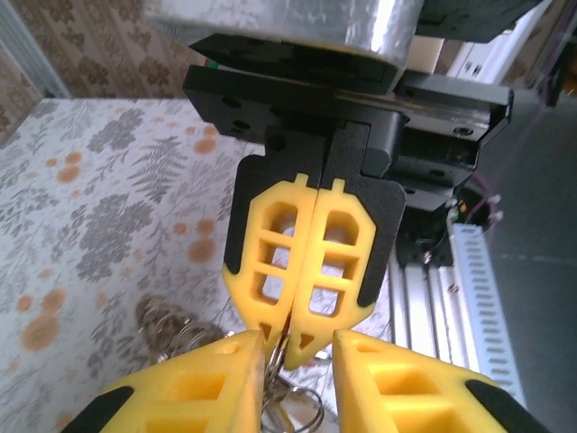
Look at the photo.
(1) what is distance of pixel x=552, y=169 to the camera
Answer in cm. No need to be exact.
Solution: 54 centimeters
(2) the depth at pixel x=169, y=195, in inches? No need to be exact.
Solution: 22 inches
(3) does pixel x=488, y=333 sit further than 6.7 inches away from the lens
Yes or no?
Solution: yes
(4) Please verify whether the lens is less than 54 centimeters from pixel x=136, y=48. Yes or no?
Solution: no
